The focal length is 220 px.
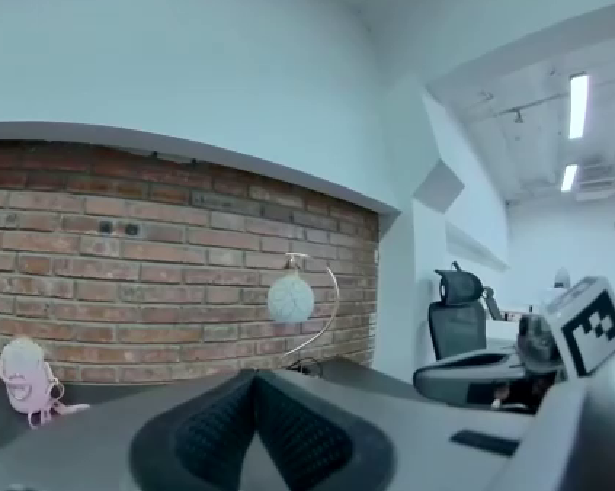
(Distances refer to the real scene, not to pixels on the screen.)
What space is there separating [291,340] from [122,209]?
0.691m

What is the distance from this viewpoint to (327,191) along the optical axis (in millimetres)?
829

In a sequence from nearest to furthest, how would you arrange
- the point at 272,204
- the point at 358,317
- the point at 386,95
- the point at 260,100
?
the point at 260,100 < the point at 272,204 < the point at 358,317 < the point at 386,95

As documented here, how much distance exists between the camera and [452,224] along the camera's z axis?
4.920 ft

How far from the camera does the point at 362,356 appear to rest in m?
0.989

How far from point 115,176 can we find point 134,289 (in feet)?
1.066

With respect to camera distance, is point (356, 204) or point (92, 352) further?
point (356, 204)

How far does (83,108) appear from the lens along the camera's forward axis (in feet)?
0.996

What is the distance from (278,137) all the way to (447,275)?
34.47 inches

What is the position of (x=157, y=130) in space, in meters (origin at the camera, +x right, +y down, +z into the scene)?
(-0.343, -0.290, 0.419)

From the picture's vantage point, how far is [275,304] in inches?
21.58

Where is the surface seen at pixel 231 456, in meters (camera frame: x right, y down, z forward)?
(-0.028, 0.093, 0.068)

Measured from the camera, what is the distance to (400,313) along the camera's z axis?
3.226 feet

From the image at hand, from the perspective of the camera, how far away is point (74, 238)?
367 mm

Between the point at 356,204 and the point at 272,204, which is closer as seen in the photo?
the point at 272,204

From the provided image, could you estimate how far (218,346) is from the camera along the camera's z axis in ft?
1.905

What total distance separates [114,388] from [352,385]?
2.291 ft

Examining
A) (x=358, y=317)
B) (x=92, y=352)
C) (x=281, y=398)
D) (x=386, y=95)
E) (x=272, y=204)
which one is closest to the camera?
(x=281, y=398)

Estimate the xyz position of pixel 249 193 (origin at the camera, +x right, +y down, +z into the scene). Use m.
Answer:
(-0.189, -0.175, 0.706)

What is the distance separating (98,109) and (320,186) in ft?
2.312

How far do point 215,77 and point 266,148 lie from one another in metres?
0.271

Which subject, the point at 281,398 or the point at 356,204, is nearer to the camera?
the point at 281,398

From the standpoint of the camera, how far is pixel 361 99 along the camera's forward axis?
979 mm
